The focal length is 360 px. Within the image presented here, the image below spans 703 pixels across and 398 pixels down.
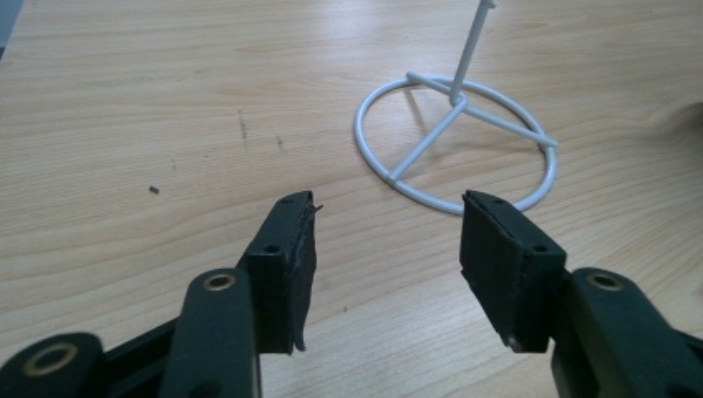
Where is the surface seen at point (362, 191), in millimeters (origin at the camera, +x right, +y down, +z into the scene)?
(6, -5, 211)

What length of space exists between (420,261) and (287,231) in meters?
0.118

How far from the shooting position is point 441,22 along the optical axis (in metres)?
0.365

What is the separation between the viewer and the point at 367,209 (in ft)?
0.664

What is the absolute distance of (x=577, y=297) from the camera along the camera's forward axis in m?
0.063

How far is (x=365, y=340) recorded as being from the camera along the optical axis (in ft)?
0.514

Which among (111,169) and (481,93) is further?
(481,93)

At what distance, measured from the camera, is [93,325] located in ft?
0.491

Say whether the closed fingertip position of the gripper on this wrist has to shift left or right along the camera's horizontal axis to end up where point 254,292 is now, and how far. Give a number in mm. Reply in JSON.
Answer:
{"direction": "left", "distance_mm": 30}

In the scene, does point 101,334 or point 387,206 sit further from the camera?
point 387,206

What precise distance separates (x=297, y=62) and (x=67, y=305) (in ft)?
0.730

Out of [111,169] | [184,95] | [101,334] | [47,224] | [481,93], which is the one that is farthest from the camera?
[481,93]

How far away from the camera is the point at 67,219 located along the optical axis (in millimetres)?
180

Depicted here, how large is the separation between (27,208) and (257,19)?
0.240 metres

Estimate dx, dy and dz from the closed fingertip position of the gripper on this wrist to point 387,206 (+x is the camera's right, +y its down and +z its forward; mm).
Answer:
(10, 2, 94)

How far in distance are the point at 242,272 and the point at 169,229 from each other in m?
0.133

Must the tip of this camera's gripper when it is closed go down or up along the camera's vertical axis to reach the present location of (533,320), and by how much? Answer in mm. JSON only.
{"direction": "down", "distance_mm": 23}

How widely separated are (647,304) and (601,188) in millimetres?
208

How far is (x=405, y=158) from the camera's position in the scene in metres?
0.213

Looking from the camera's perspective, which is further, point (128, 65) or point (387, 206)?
point (128, 65)

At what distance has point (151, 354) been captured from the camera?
63mm

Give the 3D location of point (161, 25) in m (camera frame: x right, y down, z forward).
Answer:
(-0.164, -0.150, 0.308)

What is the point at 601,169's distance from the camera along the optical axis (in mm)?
243

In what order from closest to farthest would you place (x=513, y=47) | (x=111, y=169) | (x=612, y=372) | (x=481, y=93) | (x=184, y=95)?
(x=612, y=372)
(x=111, y=169)
(x=184, y=95)
(x=481, y=93)
(x=513, y=47)

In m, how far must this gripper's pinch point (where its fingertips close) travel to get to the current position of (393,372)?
0.080

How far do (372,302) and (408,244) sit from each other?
0.039 m

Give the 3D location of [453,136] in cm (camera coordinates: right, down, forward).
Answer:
(7.1, -4.3, 25.0)
